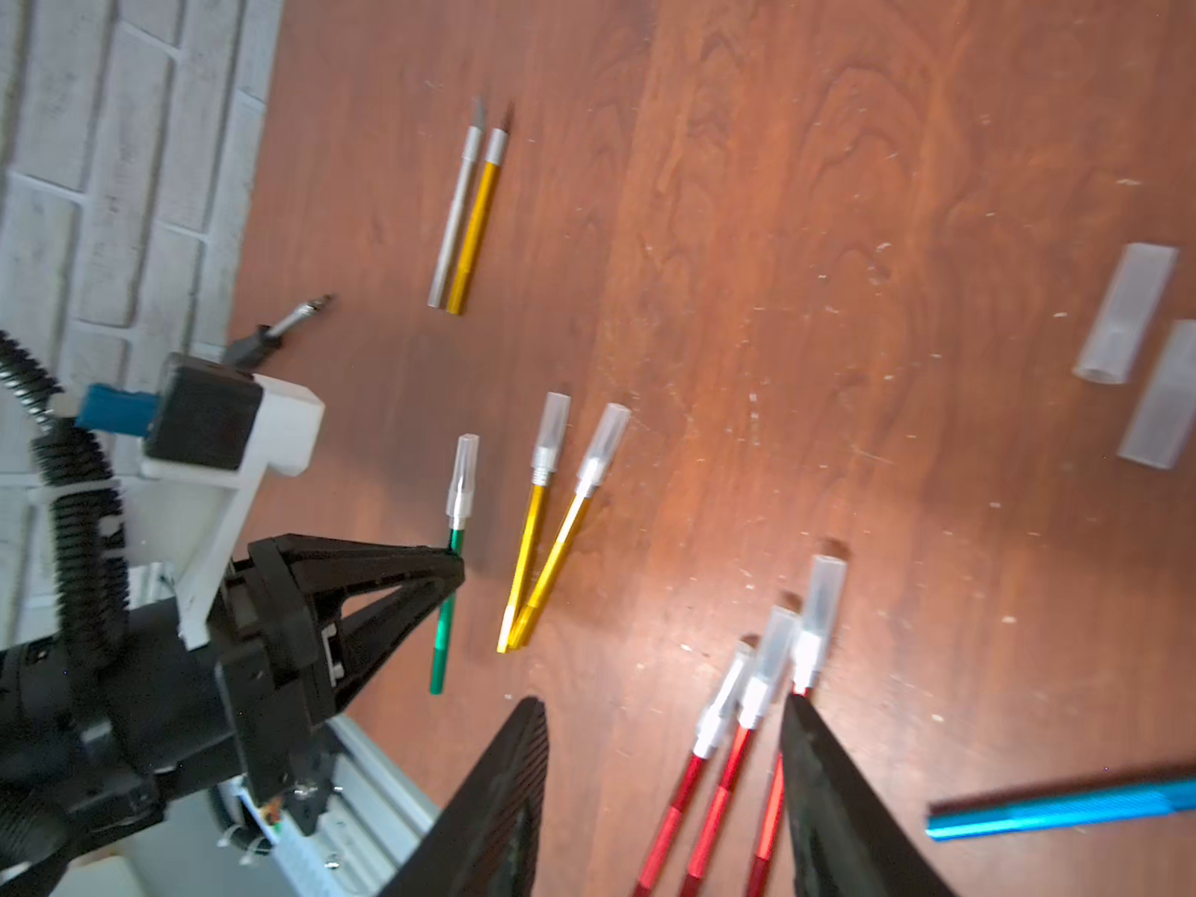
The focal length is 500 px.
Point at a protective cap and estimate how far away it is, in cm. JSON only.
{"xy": [782, 630], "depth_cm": 20.2}
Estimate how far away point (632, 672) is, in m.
0.243
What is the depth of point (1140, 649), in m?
0.153
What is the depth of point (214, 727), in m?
0.194
